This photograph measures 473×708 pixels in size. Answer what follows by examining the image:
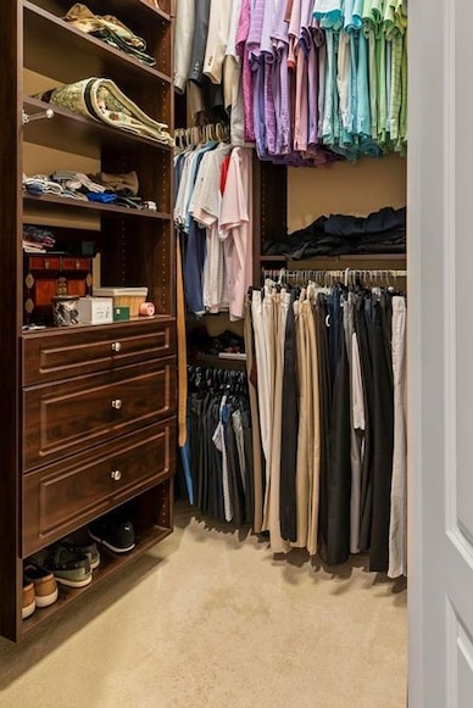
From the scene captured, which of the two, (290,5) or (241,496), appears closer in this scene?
(290,5)

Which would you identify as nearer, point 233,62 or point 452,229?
point 452,229

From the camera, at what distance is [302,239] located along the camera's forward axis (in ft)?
7.52

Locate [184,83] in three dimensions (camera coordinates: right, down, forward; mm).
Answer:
(-236, -1233, 2211)

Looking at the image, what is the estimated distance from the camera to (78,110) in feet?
5.62

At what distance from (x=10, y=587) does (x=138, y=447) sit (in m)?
0.59

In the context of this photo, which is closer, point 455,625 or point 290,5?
point 455,625

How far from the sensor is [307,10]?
187cm

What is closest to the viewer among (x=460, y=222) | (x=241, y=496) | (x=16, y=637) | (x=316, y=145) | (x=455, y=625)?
(x=460, y=222)

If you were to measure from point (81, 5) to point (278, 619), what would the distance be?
2.30 metres

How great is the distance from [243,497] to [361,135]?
1.62 metres

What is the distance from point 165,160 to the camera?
212 centimetres

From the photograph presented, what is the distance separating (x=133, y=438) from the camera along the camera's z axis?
2026 mm

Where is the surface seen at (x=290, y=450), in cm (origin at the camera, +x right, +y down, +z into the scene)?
(22, 37, 221)

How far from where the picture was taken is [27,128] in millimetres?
1845

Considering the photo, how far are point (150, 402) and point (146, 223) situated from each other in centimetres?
76

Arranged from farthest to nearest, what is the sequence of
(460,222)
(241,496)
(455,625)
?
1. (241,496)
2. (455,625)
3. (460,222)

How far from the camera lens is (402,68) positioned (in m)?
1.80

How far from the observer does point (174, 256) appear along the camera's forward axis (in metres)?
2.19

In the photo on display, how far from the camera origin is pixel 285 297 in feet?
7.02

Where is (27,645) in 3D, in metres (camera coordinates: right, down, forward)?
(-0.65, 0.88, 1.80)

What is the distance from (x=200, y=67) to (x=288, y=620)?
7.14 feet

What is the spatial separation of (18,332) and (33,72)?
1.14m
